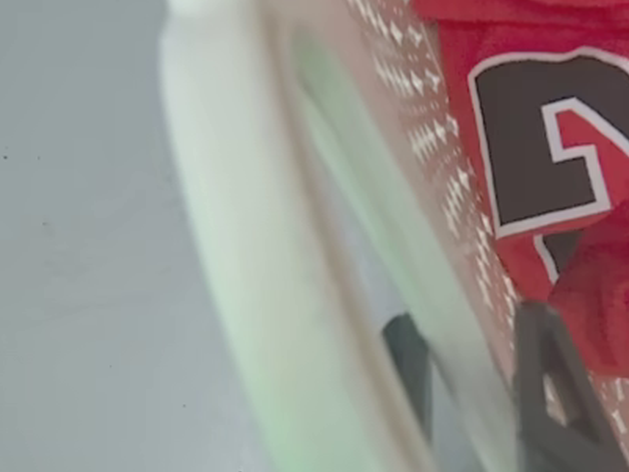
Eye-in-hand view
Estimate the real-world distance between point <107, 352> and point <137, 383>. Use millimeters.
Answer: About 26 millimetres
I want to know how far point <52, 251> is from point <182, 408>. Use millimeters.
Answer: About 123 millimetres
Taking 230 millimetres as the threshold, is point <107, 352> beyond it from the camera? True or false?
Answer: True
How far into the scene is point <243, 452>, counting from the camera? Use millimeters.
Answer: About 506 millimetres
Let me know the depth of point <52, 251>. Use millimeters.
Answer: About 505 millimetres
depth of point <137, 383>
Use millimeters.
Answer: About 510 millimetres
